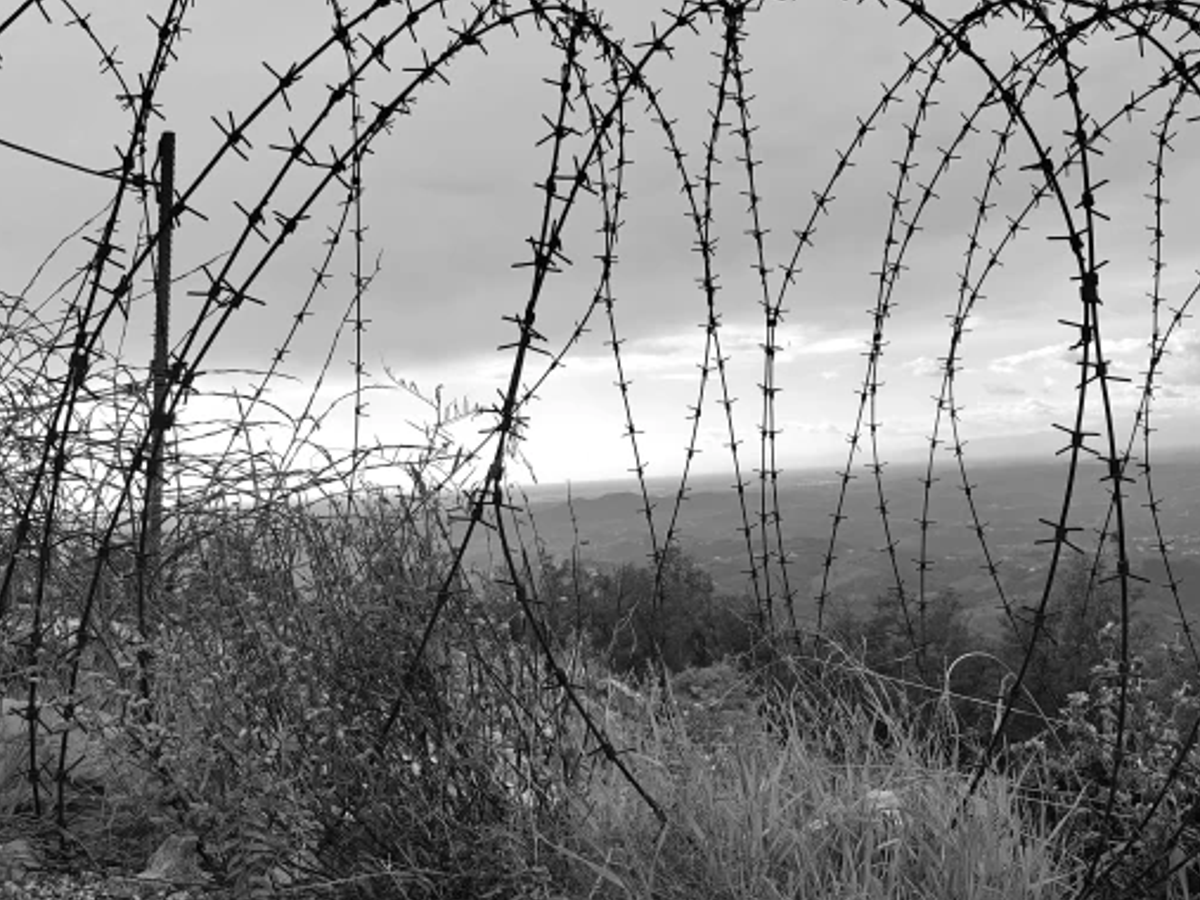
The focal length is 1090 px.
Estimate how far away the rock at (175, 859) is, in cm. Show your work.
Endpoints: (139, 873), (203, 873)
Physical size ≈ 17.2 cm
Size in pixels = 203 - 139 = 64 px
Depth = focal length × physical size / size in pixels = 1090 × 17.2 / 64 = 292.9 cm
